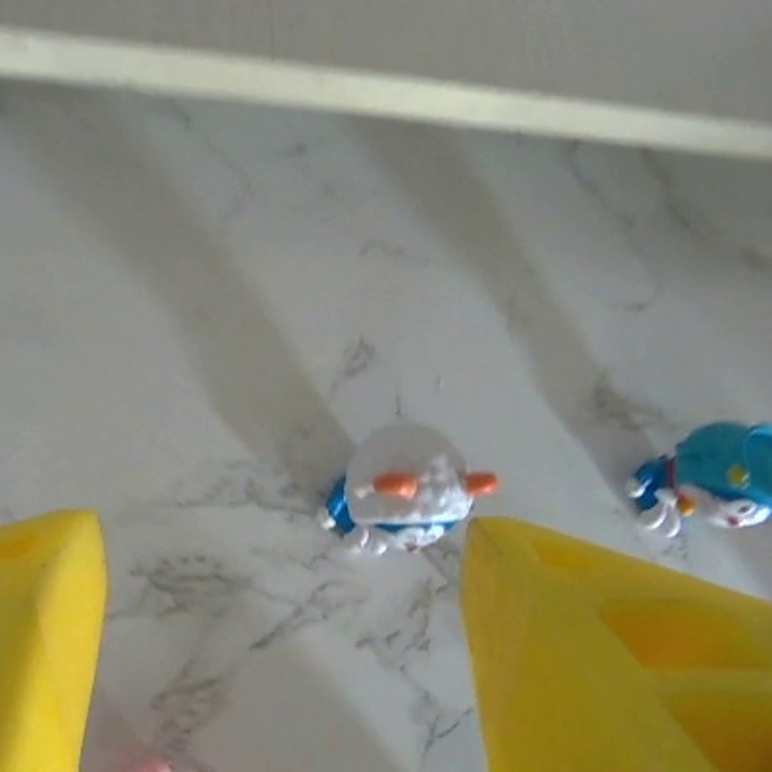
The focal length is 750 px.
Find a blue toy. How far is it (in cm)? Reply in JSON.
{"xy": [732, 471], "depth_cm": 19.8}
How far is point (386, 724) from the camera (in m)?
0.193
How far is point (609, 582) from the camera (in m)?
0.072
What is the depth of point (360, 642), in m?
0.199
